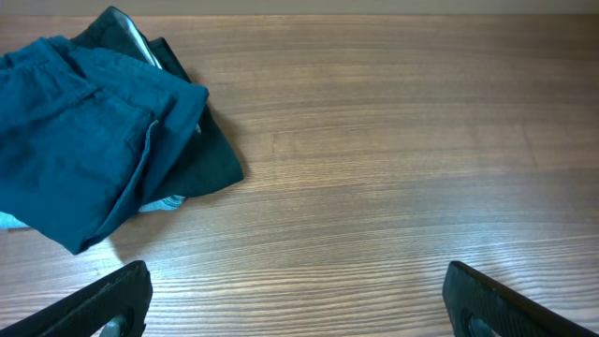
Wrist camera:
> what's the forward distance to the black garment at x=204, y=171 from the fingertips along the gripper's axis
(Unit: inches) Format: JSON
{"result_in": 12.6}
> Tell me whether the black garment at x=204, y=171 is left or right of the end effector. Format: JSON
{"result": "left"}
